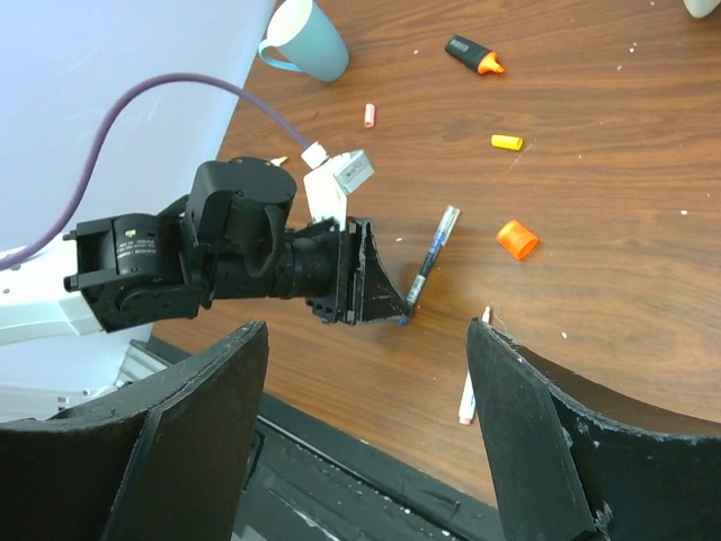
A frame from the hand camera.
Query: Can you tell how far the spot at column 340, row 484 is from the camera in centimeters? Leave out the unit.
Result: 47.2
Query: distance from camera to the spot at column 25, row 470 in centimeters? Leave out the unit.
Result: 4.8
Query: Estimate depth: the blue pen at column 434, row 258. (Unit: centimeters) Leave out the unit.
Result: 48.3
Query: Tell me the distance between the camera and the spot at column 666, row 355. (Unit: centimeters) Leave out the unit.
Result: 34.3
